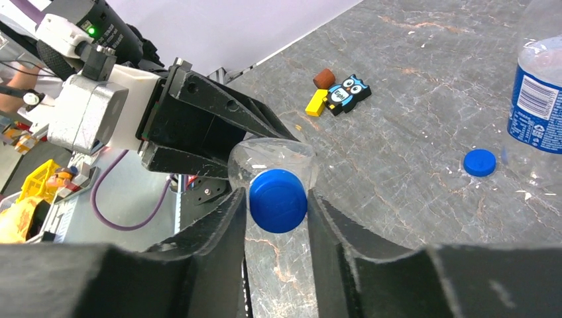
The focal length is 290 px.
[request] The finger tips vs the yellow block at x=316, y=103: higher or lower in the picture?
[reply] lower
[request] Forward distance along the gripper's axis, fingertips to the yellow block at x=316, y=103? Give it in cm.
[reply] ~30.3 cm
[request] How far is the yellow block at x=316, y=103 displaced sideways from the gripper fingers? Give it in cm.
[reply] 6.4 cm right
